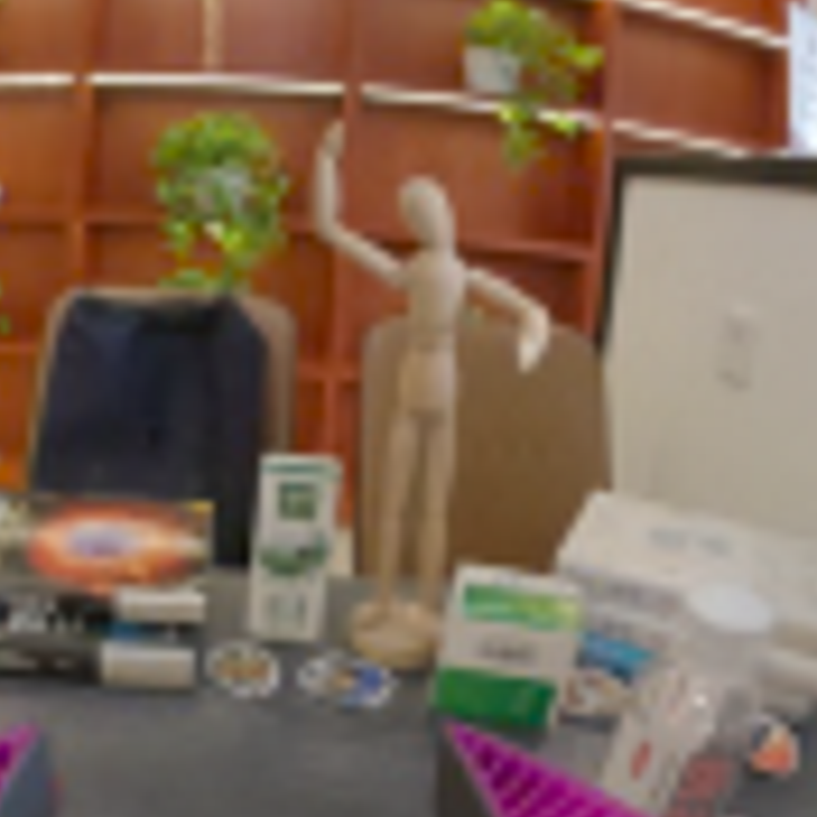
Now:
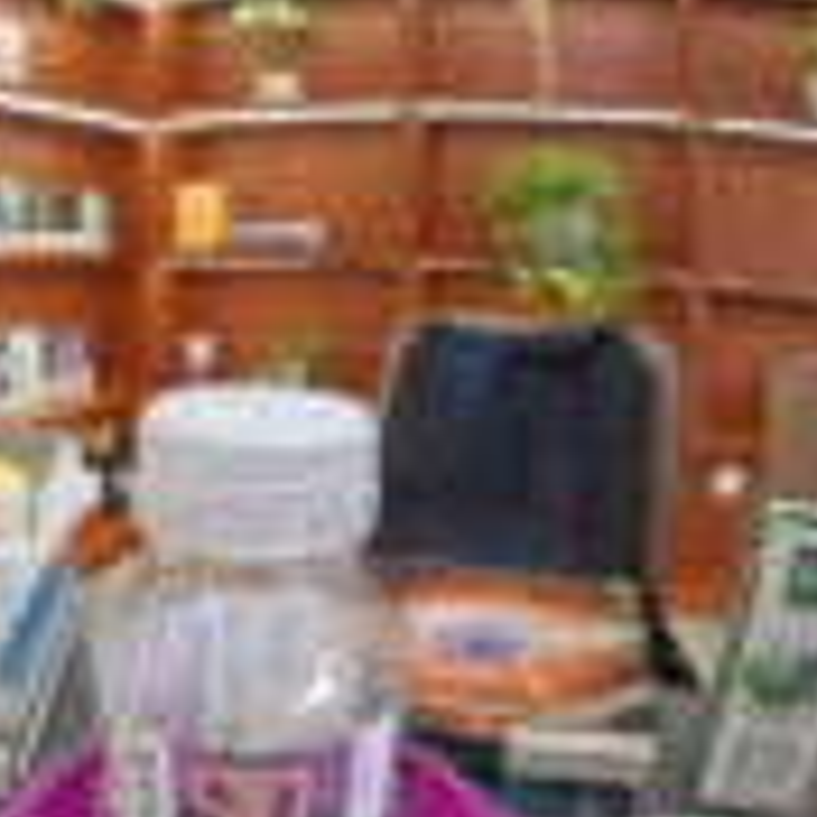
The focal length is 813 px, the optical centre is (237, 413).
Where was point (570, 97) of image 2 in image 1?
[235, 67]
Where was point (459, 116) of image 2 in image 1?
[128, 84]
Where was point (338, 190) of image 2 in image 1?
[13, 151]
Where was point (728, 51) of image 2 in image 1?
[391, 26]
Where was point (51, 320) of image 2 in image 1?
out of view
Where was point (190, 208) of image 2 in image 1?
out of view
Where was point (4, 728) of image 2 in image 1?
out of view
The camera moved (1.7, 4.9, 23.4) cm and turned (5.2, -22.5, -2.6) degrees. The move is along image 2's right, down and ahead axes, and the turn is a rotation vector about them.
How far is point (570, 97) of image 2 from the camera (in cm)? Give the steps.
In image 1: (235, 67)
Lens distortion: too large to triangulate
Depth ≈ 198.2 cm
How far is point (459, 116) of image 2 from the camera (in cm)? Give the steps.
In image 1: (128, 84)
Lens distortion: too large to triangulate
Depth ≈ 203.7 cm
